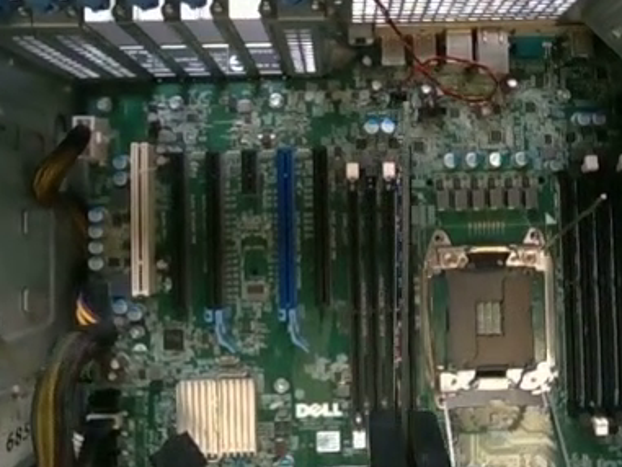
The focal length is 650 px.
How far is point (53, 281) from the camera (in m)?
0.34
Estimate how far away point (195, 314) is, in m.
0.37
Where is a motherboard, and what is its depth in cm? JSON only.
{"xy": [322, 252], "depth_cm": 36.8}
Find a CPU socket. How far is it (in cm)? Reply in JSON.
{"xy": [488, 322], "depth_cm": 37.5}
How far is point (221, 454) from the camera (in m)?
0.36
